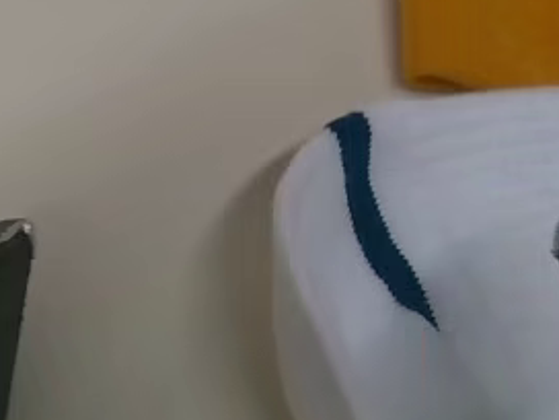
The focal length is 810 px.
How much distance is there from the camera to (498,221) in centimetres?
13.1

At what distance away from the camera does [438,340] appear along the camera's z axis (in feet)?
0.394

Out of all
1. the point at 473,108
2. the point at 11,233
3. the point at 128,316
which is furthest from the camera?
the point at 473,108

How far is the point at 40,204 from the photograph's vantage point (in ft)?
0.386

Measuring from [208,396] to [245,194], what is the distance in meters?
0.034

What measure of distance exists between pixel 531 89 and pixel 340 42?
1.42 inches

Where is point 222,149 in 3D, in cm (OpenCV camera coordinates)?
(-0.9, -1.0, 13.4)

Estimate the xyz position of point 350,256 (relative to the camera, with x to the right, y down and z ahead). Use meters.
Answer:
(0.010, 0.006, 0.117)

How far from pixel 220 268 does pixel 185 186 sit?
1.5 centimetres

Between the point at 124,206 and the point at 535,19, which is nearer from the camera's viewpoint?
the point at 124,206

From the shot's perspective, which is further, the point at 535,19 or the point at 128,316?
the point at 535,19

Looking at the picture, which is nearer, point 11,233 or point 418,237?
point 11,233

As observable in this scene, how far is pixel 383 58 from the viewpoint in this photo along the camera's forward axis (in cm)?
15.6

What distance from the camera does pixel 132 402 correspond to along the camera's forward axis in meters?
0.108

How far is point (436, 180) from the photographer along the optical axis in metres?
0.129

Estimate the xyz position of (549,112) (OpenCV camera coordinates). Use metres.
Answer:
(0.048, -0.017, 0.147)

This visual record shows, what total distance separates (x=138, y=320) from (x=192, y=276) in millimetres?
11

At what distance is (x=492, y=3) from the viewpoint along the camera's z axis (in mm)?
162

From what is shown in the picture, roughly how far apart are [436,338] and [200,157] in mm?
46

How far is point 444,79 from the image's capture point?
6.09 inches

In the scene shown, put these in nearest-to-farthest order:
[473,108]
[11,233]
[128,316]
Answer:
[11,233], [128,316], [473,108]

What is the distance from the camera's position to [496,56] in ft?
0.518
